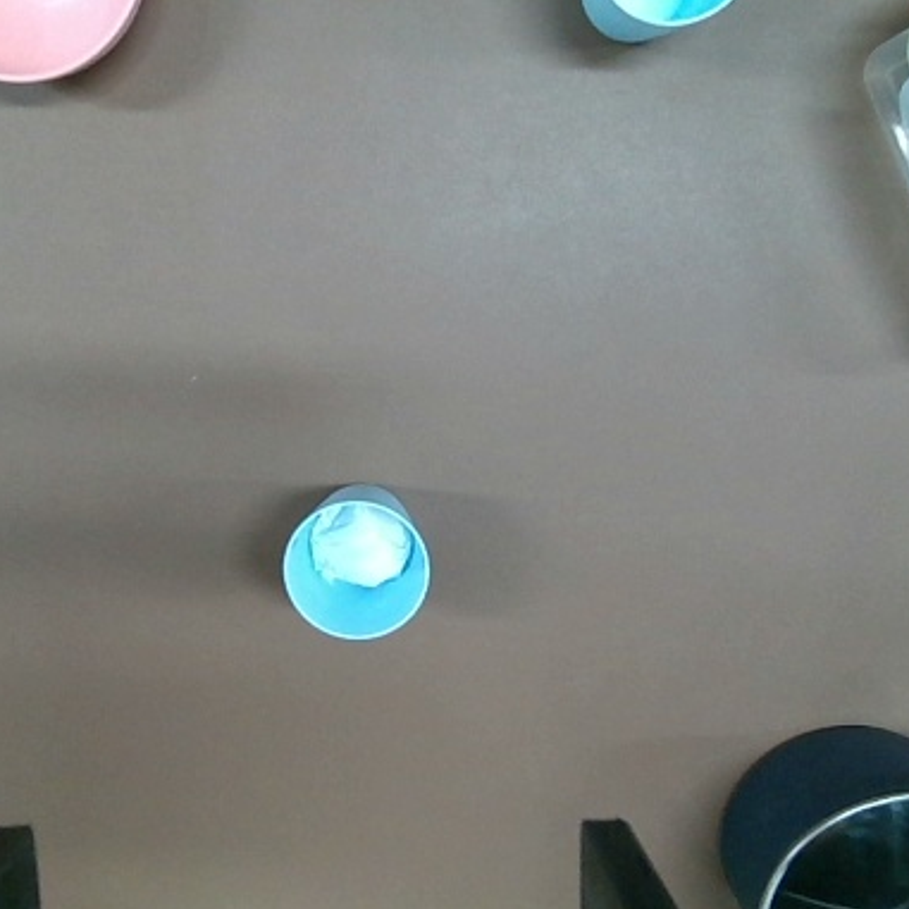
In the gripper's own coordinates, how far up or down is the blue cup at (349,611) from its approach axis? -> down 1.8 inches
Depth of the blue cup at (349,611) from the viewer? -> 20.5 inches
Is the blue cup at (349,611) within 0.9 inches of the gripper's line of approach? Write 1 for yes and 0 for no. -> 0
